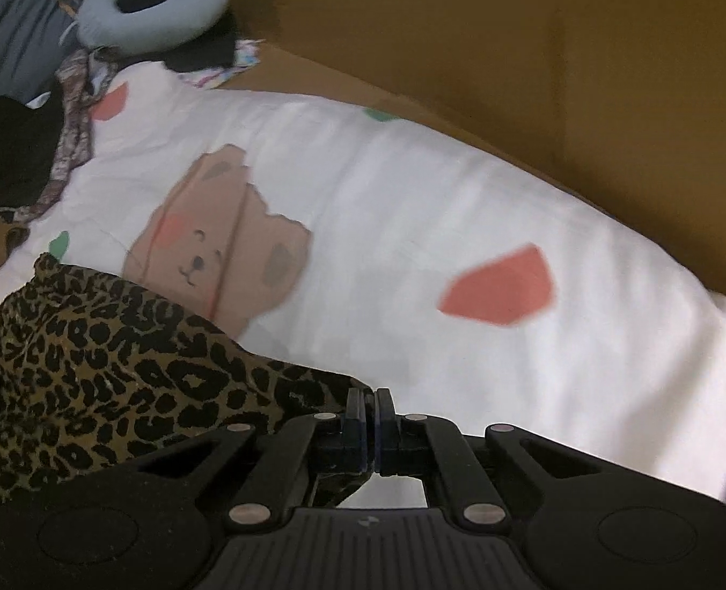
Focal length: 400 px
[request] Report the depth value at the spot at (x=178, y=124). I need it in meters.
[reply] 0.403 m
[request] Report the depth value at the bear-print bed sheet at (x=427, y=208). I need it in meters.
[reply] 0.282 m
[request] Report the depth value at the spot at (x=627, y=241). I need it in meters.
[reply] 0.231 m
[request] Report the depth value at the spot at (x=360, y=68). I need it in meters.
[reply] 0.429 m
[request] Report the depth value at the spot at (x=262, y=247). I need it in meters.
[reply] 0.289 m
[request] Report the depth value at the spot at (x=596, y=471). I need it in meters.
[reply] 0.065 m
